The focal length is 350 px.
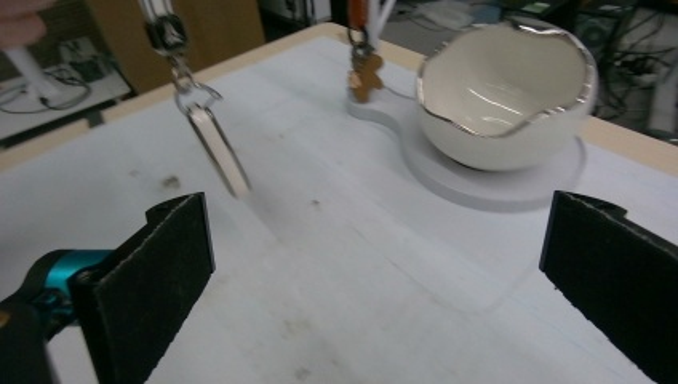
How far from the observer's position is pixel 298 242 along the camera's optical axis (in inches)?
11.44

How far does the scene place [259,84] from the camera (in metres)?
0.49

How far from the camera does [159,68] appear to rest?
5.623 ft

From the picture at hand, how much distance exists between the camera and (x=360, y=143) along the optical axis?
37.6 centimetres

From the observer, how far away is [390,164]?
34.8cm

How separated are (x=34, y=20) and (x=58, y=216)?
200mm

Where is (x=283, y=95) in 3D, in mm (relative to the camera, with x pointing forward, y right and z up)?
(462, -73, 128)

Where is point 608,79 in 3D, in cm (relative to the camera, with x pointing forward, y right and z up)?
(154.5, 120.9, 50.2)

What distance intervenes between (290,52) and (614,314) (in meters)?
0.56

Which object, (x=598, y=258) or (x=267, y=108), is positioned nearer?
(x=598, y=258)

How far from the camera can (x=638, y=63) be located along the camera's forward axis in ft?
5.08

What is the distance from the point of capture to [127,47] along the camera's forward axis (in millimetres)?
1584

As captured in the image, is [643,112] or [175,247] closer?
[175,247]

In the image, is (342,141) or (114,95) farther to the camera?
(114,95)

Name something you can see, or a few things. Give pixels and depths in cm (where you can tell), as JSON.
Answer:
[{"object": "metal tag", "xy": [216, 154]}, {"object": "orange charm", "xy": [363, 79], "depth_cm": 38.3}]

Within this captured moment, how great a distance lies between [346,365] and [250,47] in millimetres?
2084

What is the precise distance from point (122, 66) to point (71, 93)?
0.38m

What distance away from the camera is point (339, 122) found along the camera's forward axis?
40.7cm
